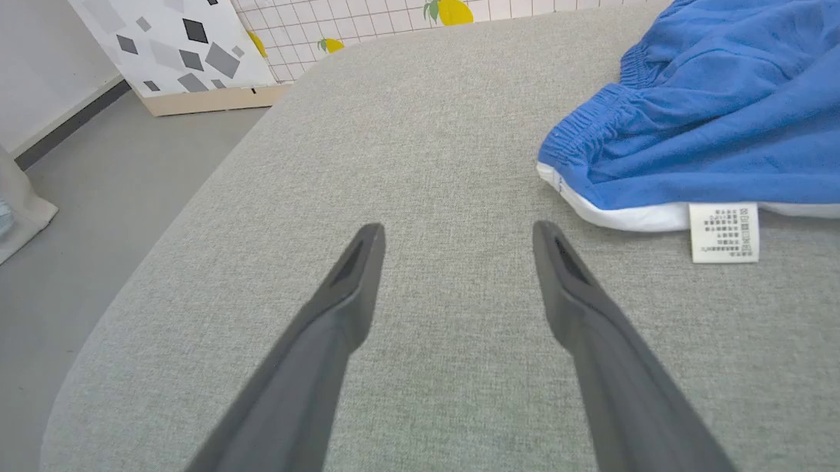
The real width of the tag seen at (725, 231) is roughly 30 millimeters.
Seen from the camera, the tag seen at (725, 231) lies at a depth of 170 millimeters.
